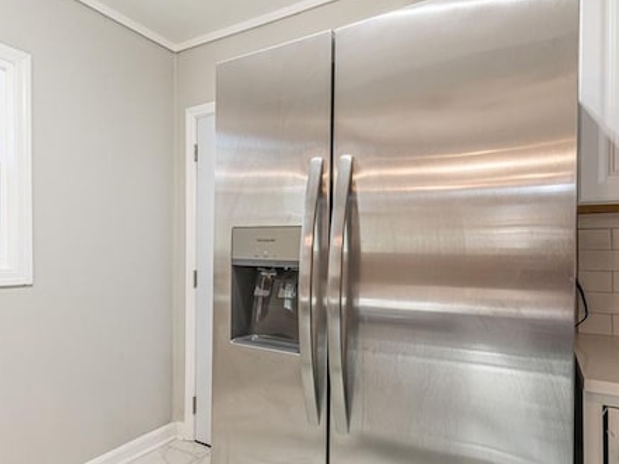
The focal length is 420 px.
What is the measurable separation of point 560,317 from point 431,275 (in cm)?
30

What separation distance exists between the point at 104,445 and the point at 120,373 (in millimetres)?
386

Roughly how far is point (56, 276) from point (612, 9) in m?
2.46

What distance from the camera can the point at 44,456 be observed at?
1978 mm

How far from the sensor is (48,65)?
2091mm

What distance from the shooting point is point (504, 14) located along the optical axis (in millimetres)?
1053

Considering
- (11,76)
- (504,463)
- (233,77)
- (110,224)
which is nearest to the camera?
(504,463)

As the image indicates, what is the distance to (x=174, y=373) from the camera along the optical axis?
8.90ft

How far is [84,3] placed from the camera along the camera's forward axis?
2263 mm

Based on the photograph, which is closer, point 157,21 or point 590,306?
point 590,306

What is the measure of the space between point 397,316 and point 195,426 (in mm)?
2039

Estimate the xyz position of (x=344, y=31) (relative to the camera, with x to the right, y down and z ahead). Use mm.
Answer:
(102, -584, 1276)

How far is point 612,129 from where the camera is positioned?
1.29m

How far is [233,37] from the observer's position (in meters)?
2.60

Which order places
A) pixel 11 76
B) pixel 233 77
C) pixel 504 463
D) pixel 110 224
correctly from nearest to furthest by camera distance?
pixel 504 463, pixel 233 77, pixel 11 76, pixel 110 224

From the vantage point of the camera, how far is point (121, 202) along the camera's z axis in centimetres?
243

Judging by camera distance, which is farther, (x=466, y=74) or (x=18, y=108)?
(x=18, y=108)

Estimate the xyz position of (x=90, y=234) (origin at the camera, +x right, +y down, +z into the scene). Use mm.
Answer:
(-1176, 19, 2255)

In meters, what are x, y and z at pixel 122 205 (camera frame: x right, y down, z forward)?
(-1.08, -0.15, 2.43)

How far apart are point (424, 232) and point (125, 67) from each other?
2.16 metres

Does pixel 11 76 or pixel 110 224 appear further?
pixel 110 224

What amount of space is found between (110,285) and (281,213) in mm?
1499

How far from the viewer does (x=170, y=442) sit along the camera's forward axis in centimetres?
261
